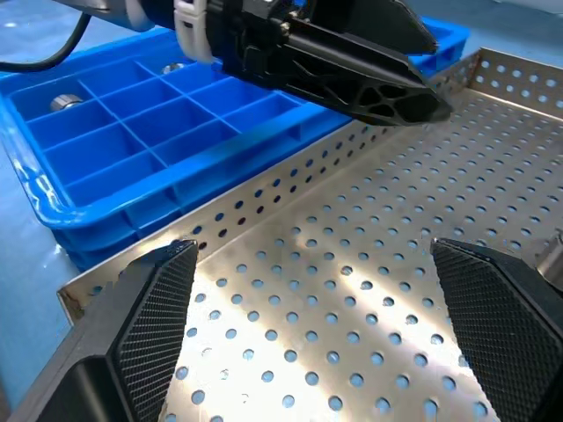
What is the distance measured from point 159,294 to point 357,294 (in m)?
0.149

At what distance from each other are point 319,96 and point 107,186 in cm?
16.0

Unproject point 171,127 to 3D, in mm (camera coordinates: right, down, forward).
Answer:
(-88, -70, 295)

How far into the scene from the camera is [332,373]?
0.171 metres

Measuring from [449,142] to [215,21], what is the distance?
23.6 cm

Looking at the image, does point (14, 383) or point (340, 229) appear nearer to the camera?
point (14, 383)

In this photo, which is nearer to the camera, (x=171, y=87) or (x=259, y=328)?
(x=259, y=328)

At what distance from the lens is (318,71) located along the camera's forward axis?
0.459 ft

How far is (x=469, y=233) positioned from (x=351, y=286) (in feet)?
0.303

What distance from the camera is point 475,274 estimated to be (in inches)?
3.26

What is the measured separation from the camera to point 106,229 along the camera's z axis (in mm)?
180

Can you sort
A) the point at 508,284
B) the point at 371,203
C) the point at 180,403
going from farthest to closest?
the point at 371,203 → the point at 180,403 → the point at 508,284

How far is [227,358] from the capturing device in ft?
0.582

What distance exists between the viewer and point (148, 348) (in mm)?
68

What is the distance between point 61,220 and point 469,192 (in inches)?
10.39

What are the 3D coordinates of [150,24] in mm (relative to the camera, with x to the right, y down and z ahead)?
(-61, -91, 169)

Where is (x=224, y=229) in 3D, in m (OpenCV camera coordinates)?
(-0.032, 0.013, 0.222)

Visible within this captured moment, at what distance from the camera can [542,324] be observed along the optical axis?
6.2 centimetres

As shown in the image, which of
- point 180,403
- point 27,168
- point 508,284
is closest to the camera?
point 508,284

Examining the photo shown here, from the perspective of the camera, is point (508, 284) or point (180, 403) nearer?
point (508, 284)

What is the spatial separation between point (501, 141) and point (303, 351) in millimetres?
255

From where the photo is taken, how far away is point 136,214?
0.185 m

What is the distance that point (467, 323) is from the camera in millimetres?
85
